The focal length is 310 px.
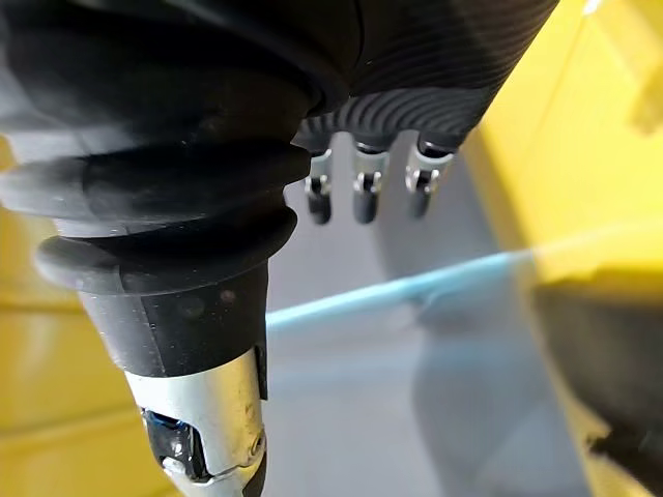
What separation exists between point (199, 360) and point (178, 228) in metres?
0.039

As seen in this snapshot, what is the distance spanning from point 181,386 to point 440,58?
10.5 centimetres

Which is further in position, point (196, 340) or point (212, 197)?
point (196, 340)

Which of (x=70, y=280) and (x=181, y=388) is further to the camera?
(x=181, y=388)

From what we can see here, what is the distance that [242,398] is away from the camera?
0.300ft

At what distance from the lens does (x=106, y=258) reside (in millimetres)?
62

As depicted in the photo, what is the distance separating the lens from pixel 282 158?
2.54 inches

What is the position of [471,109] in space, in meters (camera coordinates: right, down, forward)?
(0.043, -0.044, 0.090)

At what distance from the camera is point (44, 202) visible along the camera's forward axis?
5.3 centimetres

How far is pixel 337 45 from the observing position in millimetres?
56

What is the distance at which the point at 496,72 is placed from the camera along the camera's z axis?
0.255 ft

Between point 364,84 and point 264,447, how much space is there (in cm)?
11.8

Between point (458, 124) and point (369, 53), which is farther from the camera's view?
point (458, 124)

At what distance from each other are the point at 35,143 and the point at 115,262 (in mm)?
23

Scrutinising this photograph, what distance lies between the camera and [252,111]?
5.6cm

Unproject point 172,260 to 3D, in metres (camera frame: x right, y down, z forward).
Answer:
(-0.031, 0.000, 0.065)

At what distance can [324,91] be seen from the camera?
0.205 feet

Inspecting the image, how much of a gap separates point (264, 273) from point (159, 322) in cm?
2.8

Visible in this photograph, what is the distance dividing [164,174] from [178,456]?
0.080 meters

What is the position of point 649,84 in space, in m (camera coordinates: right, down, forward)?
(0.206, -0.113, 0.190)

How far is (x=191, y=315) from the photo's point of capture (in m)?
0.076
